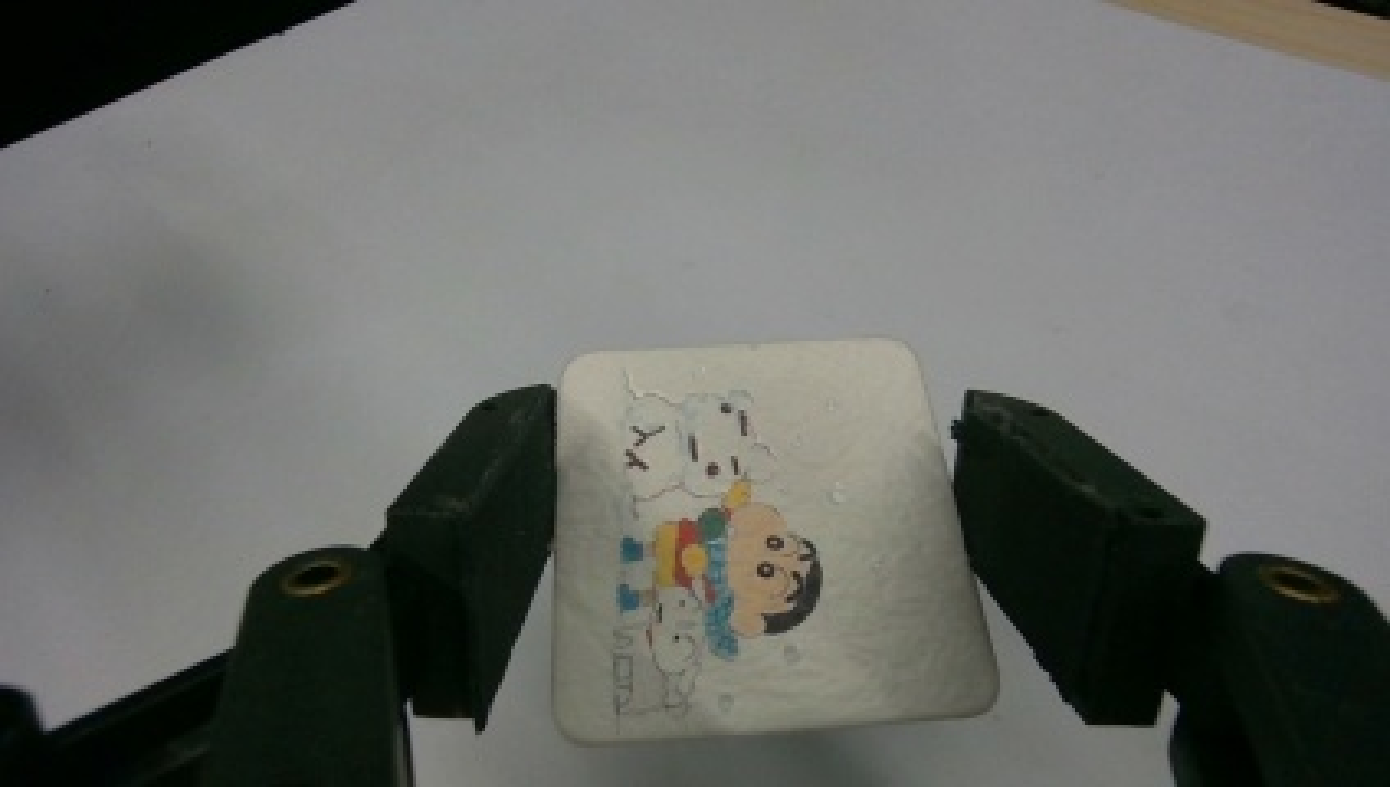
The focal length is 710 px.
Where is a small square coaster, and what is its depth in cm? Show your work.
Position in the image: (768, 601)
Edge pixels: (554, 551), (956, 523)
Size in the image = sqrt((956 - 554)^2 + (551 - 523)^2) = 403 px
True size: about 5.0 cm
Distance from the camera = focal length * true size / size in the image = 710 * 5.0 / 403 = 8.8 cm
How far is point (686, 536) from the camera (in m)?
0.088
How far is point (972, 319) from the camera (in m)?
0.195
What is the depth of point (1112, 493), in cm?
6.7
